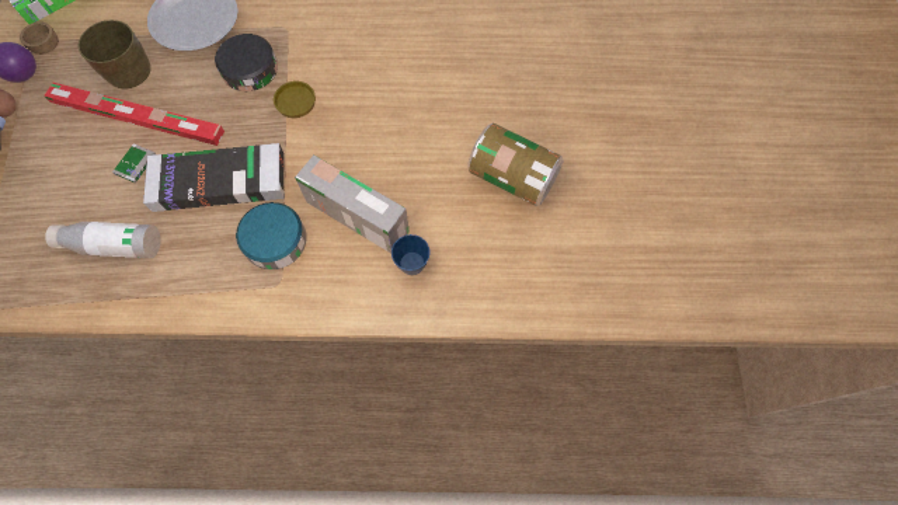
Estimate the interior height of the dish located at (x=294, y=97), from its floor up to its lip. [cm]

0.7

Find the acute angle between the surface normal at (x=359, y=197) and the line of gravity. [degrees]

0

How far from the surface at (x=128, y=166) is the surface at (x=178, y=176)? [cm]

8.9

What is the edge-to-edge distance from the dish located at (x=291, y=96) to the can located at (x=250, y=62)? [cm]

2.1

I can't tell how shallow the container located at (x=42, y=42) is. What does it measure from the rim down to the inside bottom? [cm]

1.7

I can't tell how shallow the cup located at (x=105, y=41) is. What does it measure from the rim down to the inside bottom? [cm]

6.0

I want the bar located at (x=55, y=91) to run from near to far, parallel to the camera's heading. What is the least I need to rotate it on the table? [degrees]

75

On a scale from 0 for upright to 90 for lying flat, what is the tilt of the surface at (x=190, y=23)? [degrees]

90

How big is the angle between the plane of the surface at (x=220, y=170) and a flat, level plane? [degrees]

0

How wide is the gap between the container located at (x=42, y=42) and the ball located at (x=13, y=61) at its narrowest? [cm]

1.1

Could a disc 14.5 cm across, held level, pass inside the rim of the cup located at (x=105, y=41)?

no

